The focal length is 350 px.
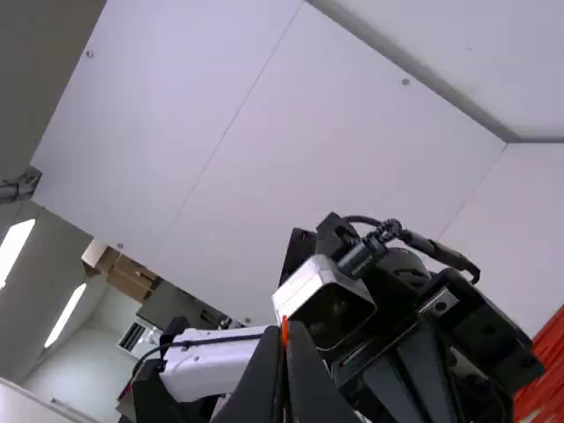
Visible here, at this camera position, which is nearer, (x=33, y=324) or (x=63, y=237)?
(x=63, y=237)

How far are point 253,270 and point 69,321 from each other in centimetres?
419.4

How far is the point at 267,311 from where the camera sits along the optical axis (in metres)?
0.932

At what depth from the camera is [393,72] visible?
2.690 feet

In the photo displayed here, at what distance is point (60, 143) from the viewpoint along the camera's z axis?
849 mm

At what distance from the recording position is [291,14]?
0.789 metres

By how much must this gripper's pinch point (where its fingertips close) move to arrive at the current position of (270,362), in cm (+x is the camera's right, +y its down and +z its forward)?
(-0.3, -0.5, -2.5)

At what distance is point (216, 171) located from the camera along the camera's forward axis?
857 mm

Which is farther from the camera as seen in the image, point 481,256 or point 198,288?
point 198,288

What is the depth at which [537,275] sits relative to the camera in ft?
1.869

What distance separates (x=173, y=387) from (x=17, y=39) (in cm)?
148.3

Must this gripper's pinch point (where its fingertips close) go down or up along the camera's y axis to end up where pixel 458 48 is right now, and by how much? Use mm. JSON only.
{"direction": "up", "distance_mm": 353}

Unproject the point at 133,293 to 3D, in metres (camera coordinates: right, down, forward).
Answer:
(-1.172, 0.607, 2.696)

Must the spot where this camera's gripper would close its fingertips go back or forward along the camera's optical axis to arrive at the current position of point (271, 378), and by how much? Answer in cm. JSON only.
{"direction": "back", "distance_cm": 3.1}

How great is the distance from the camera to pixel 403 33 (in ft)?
2.387

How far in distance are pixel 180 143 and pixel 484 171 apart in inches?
29.88

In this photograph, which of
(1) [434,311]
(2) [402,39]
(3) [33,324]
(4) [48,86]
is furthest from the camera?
(3) [33,324]

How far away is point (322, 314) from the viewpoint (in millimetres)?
177

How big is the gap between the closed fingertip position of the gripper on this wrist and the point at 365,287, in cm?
10.3

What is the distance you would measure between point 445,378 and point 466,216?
2.563ft

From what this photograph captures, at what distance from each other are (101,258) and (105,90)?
2163 millimetres

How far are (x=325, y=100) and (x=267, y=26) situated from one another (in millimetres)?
213

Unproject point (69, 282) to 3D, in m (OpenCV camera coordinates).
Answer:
(-2.326, 0.727, 3.724)

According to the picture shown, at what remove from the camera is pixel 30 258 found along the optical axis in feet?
9.640

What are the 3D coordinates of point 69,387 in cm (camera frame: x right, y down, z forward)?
(-238.6, 191.6, 381.3)

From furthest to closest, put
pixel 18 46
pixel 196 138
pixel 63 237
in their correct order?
1. pixel 63 237
2. pixel 18 46
3. pixel 196 138
